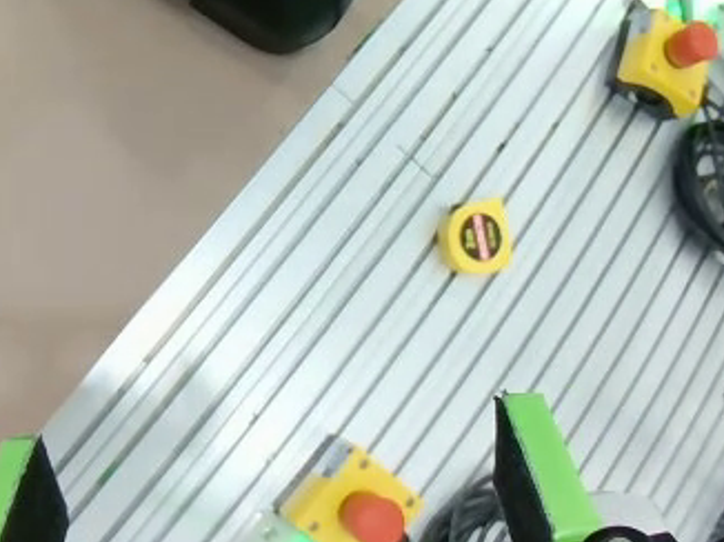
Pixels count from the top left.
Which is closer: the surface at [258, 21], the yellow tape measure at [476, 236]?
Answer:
the surface at [258, 21]
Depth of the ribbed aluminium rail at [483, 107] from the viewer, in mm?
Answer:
about 685 mm
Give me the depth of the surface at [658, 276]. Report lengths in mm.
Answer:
about 752 mm
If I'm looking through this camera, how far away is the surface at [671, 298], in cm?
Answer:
about 75.7 cm
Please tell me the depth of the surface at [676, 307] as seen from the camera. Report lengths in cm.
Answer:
about 75.9 cm
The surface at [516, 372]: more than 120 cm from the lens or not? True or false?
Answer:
false
